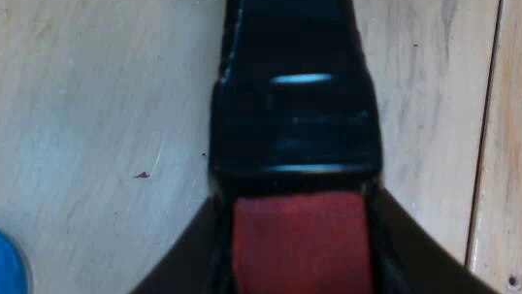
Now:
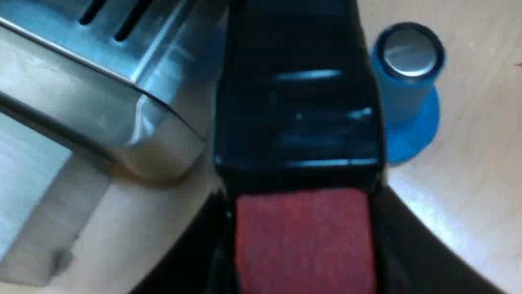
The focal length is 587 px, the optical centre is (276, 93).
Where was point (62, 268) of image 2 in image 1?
out of view
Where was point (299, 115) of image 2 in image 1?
moved
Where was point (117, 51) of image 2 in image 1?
out of view
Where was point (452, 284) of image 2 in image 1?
on the gripper
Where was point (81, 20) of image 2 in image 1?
out of view
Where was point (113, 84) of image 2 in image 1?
out of view
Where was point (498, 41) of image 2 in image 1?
[110, 150]
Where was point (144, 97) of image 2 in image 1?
out of view
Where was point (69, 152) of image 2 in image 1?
out of view
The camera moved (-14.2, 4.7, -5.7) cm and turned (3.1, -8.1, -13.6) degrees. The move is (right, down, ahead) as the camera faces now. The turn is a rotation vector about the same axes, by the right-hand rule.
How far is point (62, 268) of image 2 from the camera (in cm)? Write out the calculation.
Match in image 1: out of view, so can't triangulate
Depth by eye ≈ 24.9 cm
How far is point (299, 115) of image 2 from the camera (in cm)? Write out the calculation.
Match in image 1: it moved, so can't triangulate
Depth by eye ≈ 9.3 cm
